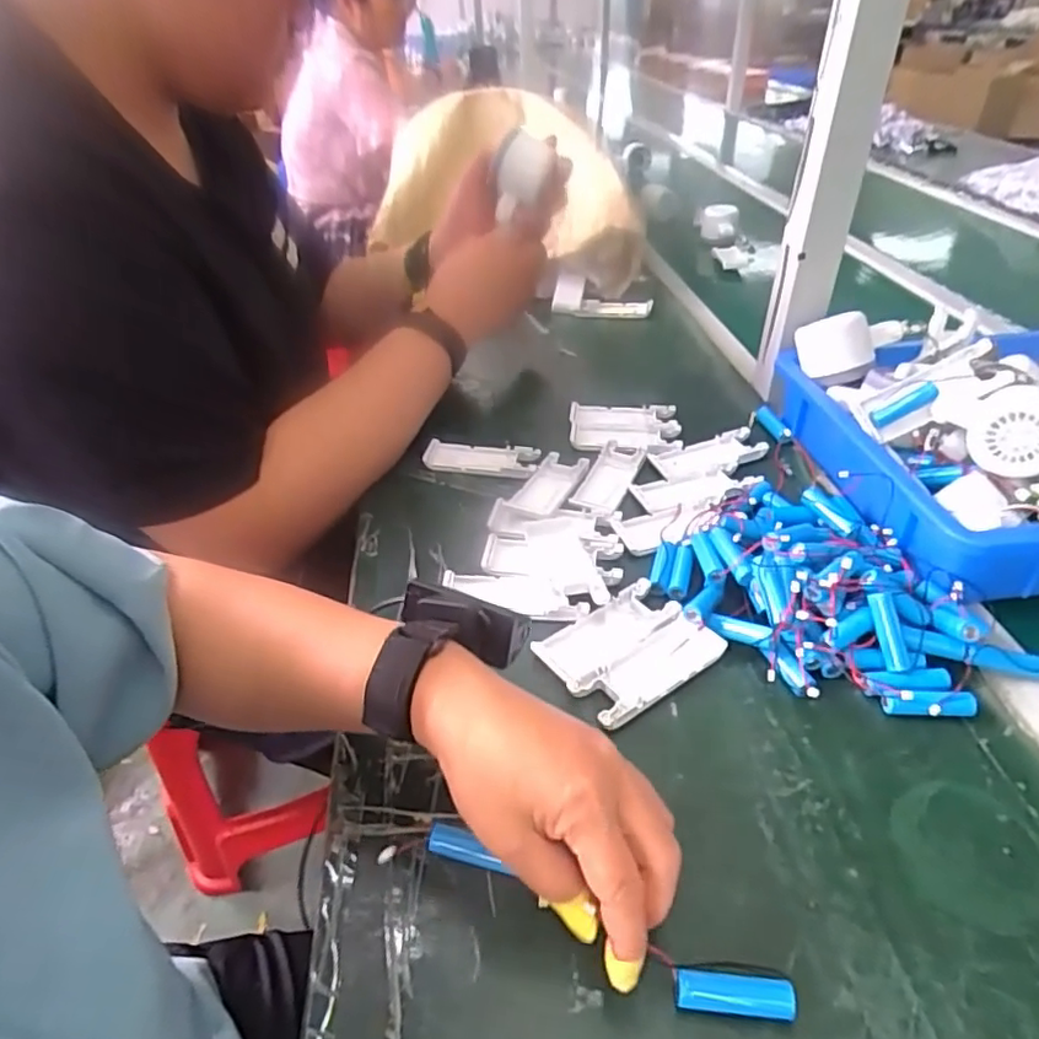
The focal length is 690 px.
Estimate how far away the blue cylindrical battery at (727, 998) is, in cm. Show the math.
Endpoints: (675, 988), (796, 1001)
Actual size ≈ 5.3 cm
Size in pixels = √((796 - 675)² + (1001 - 988)²) = 122 px
Depth = focal length × actual size / size in pixels = 690 × 5.3 / 122 = 30.0 cm
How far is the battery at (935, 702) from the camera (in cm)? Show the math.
Endpoints: (880, 703), (977, 705)
Actual size ≈ 5.9 cm
Size in pixels = √((977 - 880)² + (705 - 703)²) = 97 px
Depth = focal length × actual size / size in pixels = 690 × 5.9 / 97 = 42.0 cm
